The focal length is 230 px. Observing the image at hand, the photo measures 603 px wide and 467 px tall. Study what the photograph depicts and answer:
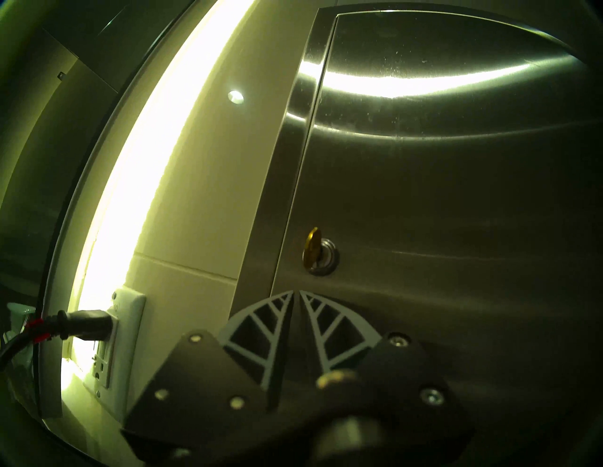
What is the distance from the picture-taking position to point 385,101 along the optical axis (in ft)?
0.520

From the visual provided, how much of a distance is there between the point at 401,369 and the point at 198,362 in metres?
0.061

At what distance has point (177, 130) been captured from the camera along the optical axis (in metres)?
0.240

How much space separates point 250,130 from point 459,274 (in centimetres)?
19.5

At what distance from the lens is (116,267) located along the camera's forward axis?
206 mm

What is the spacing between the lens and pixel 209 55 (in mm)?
272

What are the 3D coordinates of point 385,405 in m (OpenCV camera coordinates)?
(0.022, 0.044, 0.050)

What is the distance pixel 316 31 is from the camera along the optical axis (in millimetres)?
218

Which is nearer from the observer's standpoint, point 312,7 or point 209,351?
point 209,351

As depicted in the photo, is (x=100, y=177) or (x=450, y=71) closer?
(x=450, y=71)

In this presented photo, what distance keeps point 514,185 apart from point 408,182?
60mm

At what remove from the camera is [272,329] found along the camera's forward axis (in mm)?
90

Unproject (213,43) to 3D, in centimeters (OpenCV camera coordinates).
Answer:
(-11.8, -25.7, 27.8)

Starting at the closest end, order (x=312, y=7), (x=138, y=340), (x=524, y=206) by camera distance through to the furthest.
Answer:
(x=524, y=206)
(x=138, y=340)
(x=312, y=7)

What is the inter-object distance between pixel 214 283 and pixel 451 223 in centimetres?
16.0

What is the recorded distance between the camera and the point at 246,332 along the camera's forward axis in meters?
0.086

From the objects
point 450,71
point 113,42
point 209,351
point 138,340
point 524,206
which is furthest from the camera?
point 113,42

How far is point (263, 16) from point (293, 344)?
1.275 feet

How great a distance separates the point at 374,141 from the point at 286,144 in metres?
0.068

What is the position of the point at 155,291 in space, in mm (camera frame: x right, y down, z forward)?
(-122, 53, 184)

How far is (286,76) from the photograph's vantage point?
0.214 metres

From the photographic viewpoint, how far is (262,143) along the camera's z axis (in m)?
0.196

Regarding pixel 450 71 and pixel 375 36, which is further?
pixel 375 36
